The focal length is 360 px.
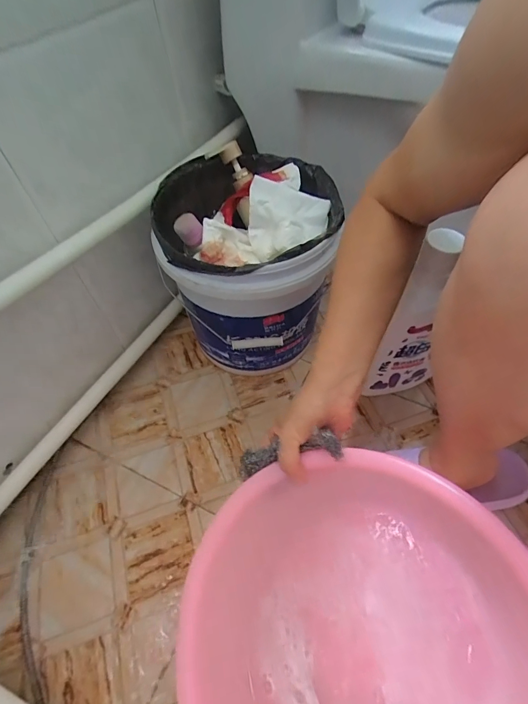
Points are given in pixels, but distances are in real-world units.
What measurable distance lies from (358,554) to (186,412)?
331 millimetres

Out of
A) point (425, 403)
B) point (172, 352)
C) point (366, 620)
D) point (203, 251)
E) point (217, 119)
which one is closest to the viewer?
point (366, 620)

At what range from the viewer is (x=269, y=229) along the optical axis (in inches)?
20.22

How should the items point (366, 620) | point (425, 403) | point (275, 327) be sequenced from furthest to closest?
point (425, 403)
point (275, 327)
point (366, 620)

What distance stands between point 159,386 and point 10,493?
0.253 m

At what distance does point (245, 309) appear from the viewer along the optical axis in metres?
0.478

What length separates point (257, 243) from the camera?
1.632 feet

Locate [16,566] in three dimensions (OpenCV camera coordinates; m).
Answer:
(-0.322, 0.279, 0.469)

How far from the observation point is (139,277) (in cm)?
59.8

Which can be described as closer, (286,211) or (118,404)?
(286,211)

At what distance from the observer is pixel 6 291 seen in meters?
0.392

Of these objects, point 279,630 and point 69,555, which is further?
point 69,555

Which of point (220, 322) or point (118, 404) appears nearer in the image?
point (220, 322)

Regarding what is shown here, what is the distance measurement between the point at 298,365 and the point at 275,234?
24.1cm

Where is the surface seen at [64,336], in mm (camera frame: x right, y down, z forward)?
(-289, -22, 522)

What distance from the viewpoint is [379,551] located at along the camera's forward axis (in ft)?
1.351

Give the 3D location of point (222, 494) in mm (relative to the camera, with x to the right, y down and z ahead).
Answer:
(-60, 207, 525)

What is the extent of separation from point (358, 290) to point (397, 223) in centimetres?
7.2

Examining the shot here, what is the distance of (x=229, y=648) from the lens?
1.311 feet

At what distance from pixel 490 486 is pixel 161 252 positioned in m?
0.528

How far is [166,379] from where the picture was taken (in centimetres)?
64.7

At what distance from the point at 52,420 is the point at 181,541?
0.260 m

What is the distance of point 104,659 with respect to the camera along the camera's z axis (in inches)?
16.56
